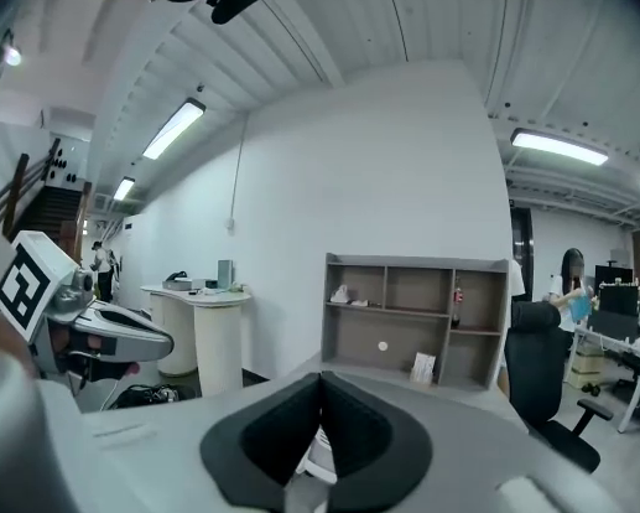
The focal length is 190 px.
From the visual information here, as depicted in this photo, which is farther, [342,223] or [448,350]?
[342,223]

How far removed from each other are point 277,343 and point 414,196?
1.309m

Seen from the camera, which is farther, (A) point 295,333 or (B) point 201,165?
(B) point 201,165

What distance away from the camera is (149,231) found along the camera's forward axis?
108.10 inches

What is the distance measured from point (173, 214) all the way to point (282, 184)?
6.362ft

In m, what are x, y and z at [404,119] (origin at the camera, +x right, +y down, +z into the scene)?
(0.534, -0.895, 1.034)

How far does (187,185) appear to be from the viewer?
213.6 centimetres

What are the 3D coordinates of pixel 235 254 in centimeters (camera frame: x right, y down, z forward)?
(-71.9, -2.5, 153.1)

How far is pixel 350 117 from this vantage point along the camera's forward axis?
120.1 cm

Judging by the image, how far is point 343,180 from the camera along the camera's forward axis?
1.167 m

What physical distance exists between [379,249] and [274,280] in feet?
2.475

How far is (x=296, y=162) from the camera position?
4.428 ft

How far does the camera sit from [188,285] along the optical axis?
1.260m

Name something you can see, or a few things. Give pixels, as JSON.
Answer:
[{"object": "white chair", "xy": [318, 457]}]

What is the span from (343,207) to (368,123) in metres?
0.631

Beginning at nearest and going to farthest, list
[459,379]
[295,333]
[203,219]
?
[459,379] → [295,333] → [203,219]

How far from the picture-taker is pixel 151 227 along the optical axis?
268.0 cm

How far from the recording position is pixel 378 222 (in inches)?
41.17
